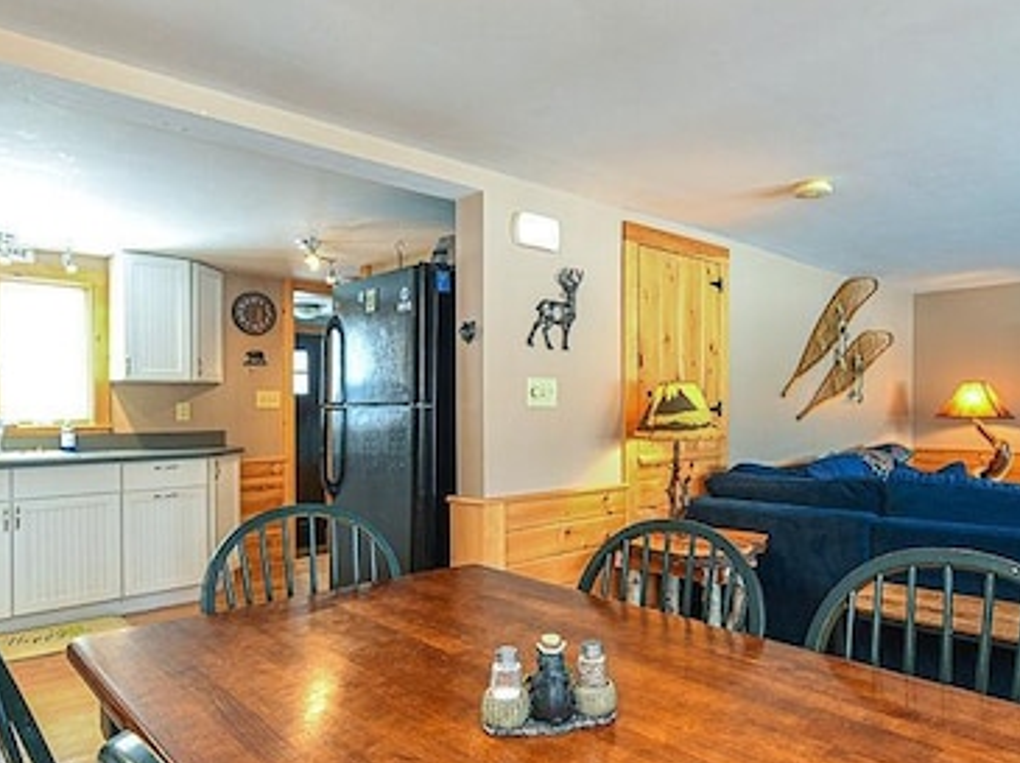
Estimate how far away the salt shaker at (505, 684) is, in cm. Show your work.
Edge pixels: (504, 644), (504, 734)
Real span ~ 12.4 cm
Span in pixels = 734 - 644 = 90 px
Focal length ~ 750 px
Distance = focal length * real span / span in pixels = 750 * 12.4 / 90 = 103.3 cm
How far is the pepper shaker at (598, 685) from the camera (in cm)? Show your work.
Edge pixels: (595, 639), (595, 720)
Real span ~ 11.7 cm
Span in pixels = 720 - 639 = 81 px
Distance = focal length * real span / span in pixels = 750 * 11.7 / 81 = 108.3 cm
